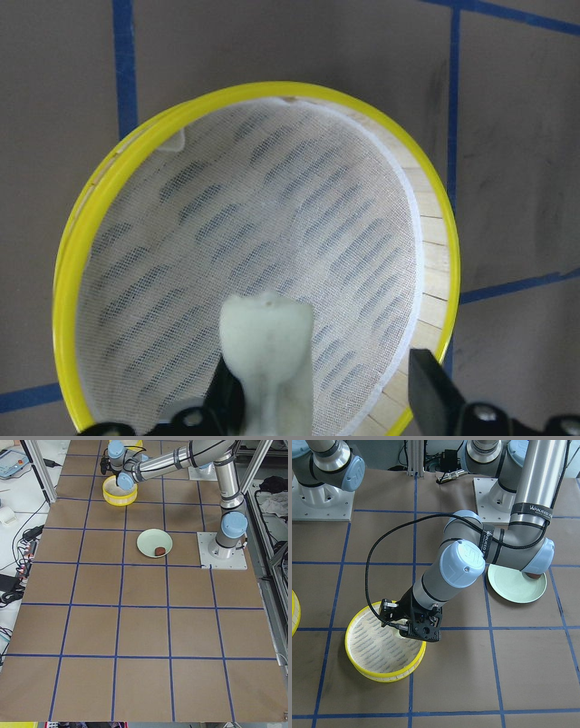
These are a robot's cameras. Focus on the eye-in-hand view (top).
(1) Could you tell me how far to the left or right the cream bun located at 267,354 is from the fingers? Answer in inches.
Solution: 0.8 inches left
